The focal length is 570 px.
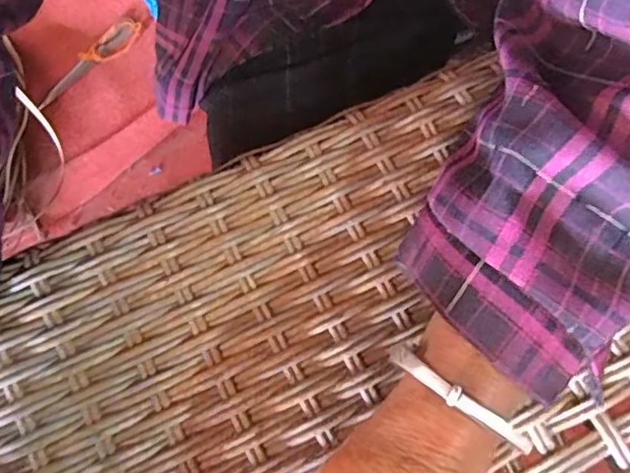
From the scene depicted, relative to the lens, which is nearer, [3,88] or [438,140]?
[3,88]

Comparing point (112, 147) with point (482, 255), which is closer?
point (482, 255)

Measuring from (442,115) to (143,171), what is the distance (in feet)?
1.692

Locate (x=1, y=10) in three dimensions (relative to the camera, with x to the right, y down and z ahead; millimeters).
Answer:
(-137, -98, 232)

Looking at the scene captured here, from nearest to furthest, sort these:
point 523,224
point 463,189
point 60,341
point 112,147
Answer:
point 523,224 < point 463,189 < point 60,341 < point 112,147

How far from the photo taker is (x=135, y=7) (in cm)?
75.2

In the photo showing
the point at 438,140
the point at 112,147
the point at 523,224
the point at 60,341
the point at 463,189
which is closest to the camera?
the point at 523,224

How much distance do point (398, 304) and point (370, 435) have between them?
0.287ft

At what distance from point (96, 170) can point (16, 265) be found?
18.54 inches

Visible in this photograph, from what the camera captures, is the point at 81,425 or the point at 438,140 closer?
the point at 81,425

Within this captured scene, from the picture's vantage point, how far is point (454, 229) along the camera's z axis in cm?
24.0

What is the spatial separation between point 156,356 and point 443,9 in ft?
0.955

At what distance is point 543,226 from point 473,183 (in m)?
0.034

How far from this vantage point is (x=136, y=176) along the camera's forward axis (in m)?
0.735

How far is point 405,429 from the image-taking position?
216mm

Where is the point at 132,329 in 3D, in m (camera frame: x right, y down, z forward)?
(-0.088, 0.044, 0.278)

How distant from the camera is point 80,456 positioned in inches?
10.50

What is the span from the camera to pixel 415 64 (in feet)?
1.297

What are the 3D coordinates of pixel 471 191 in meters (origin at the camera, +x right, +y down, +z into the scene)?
(0.064, -0.019, 0.241)

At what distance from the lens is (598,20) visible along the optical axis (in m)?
0.226

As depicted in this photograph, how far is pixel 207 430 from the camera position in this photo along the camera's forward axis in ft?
0.904

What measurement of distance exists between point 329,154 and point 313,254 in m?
0.054

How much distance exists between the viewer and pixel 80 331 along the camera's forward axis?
275 mm
